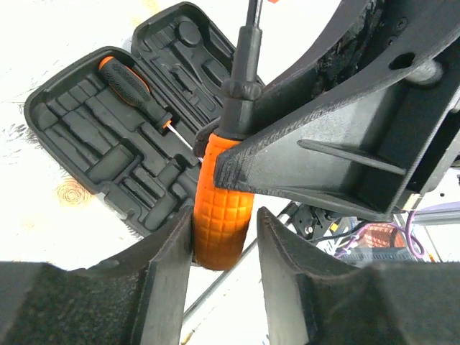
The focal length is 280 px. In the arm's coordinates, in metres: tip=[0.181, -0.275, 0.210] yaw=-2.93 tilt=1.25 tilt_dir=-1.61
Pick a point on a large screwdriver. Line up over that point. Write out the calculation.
Large screwdriver: at (223, 211)
Spot straight below the gripper: (224, 211)
Error right in the image ~ -0.018 m
Error up in the image ~ -0.005 m
Image right, in the arm's axes = (cos(yaw), sin(yaw)) = (cos(-2.93), sin(-2.93)) = (-0.978, -0.210)
Image up, in the arm's axes = (-sin(yaw), cos(yaw)) = (0.210, -0.978)
Move = error right * image right + error up * image up = -0.018 * (-0.978, -0.210) + (-0.005) * (0.210, -0.978) = (0.017, 0.009) m
Goal = tip + move = (0.181, -0.275) + (0.017, 0.009) = (0.198, -0.266) m
Distance to move = sqrt(0.017**2 + 0.009**2) = 0.019 m
Lined up before moving (within 0.02 m)? 0.019 < 0.02, so yes
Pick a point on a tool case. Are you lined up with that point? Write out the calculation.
Tool case: at (104, 141)
Spot straight below the gripper: (224, 211)
Error right in the image ~ -0.031 m
Error up in the image ~ 0.093 m
Image right, in the arm's axes = (cos(yaw), sin(yaw)) = (cos(-2.93), sin(-2.93)) = (-0.978, -0.210)
Image up, in the arm's axes = (-sin(yaw), cos(yaw)) = (0.210, -0.978)
Move = error right * image right + error up * image up = -0.031 * (-0.978, -0.210) + 0.093 * (0.210, -0.978) = (0.050, -0.084) m
Goal = tip + move = (0.181, -0.275) + (0.050, -0.084) = (0.231, -0.359) m
Distance to move = sqrt(0.050**2 + (-0.084)**2) = 0.098 m
Lined up (within 0.02 m)? 0.098 >= 0.02, so no
